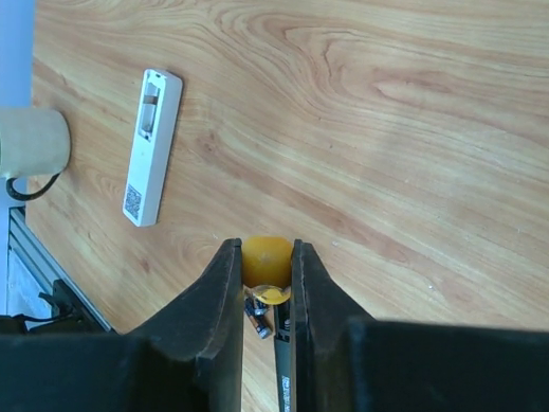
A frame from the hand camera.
The z-distance from the camera to pixel (250, 4) is 33.7 centimetres.
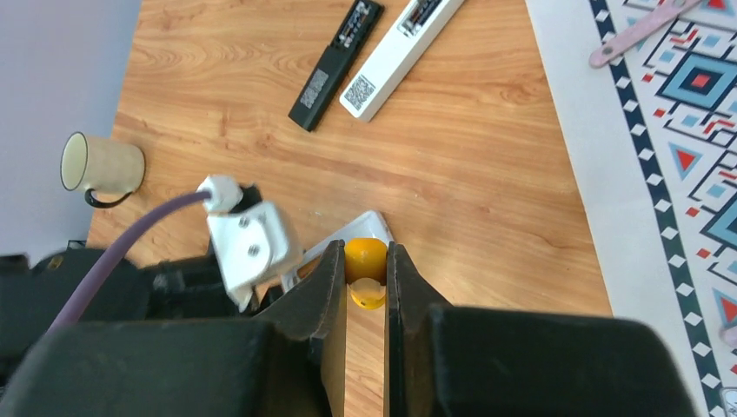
The z-distance from the camera to pixel (512, 180) is 30.0 centimetres.
